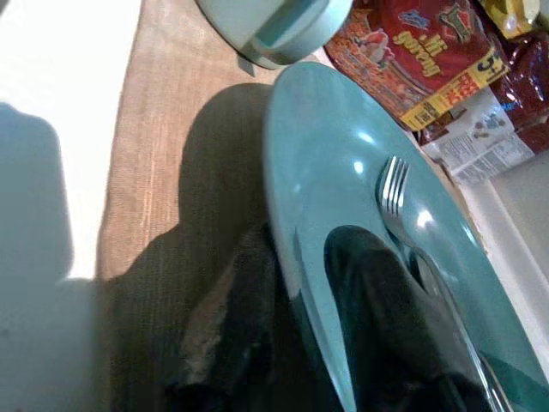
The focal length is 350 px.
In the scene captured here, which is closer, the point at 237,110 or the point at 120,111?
the point at 120,111

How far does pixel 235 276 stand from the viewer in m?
0.08

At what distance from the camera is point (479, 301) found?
0.22m

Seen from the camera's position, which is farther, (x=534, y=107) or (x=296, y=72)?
(x=534, y=107)

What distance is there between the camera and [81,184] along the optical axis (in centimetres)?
9.2

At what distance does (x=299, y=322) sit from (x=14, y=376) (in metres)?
0.06

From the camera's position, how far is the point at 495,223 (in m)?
0.49

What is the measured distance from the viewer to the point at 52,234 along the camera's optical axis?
3.25 inches

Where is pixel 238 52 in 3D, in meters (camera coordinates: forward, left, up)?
(0.184, 0.021, 0.081)

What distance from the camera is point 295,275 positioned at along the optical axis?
79 mm

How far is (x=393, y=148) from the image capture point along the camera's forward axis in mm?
230

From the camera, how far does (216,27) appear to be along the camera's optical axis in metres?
0.18

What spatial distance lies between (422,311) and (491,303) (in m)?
0.20

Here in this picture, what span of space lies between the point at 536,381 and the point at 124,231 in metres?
0.23

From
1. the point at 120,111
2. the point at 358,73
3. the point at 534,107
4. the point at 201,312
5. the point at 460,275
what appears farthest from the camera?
the point at 534,107

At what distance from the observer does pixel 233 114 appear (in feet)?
0.52

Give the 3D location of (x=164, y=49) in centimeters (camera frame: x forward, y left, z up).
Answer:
(14.4, 4.7, 6.5)

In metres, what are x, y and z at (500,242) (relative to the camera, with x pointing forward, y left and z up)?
(0.485, -0.312, -0.051)

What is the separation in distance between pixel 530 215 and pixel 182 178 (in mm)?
527

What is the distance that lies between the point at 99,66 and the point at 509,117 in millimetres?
434

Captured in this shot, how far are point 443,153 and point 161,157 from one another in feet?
1.34

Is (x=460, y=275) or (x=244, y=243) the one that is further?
(x=460, y=275)

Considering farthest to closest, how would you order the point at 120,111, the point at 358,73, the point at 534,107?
the point at 534,107 > the point at 358,73 > the point at 120,111
